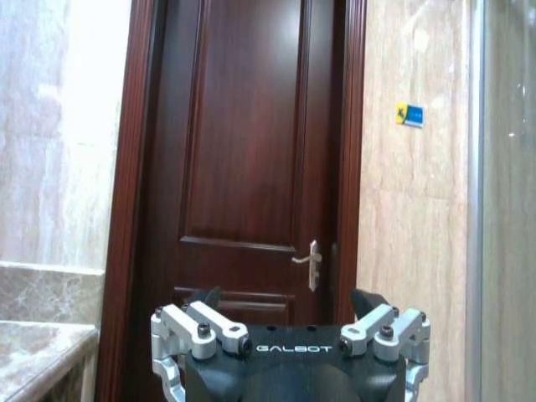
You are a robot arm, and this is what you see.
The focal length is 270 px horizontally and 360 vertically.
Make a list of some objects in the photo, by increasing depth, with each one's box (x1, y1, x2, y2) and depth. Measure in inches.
- brown wooden door: [125, 0, 344, 400]; 39.8 in
- yellow and blue sticker: [395, 103, 424, 127]; 42.2 in

